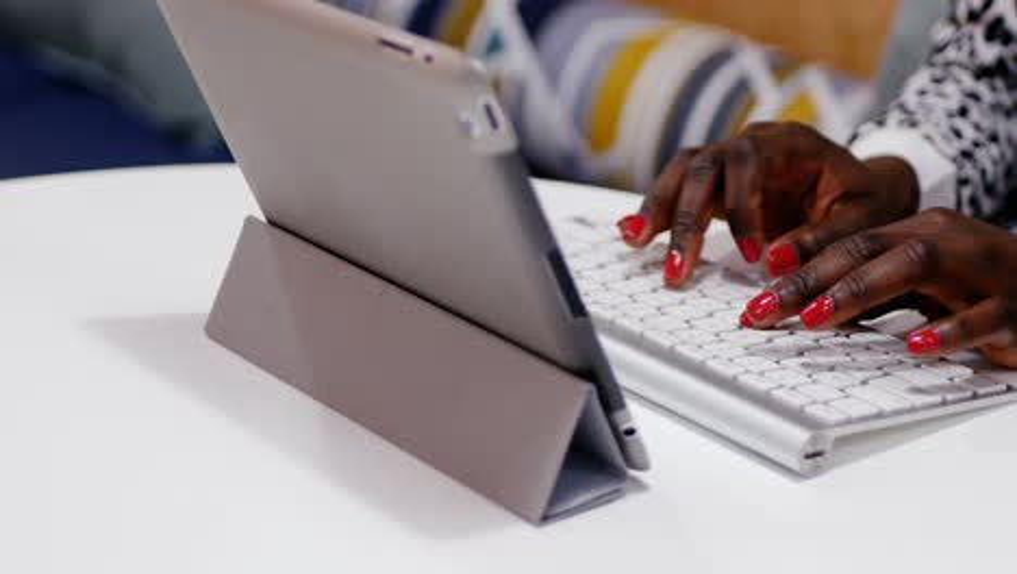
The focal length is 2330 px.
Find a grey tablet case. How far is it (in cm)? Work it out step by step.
Pixel: (420, 377)
Endpoints: (229, 268), (620, 490)
Apparent size = sqrt((620 - 229)**2 + (490 - 268)**2) = 450 px
True size ~ 19.0 cm
Distance = focal length * true size / apparent size = 2330 * 19.0 / 450 = 98.4 cm
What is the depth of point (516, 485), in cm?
93.7
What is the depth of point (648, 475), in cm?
98.0
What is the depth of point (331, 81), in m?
0.933
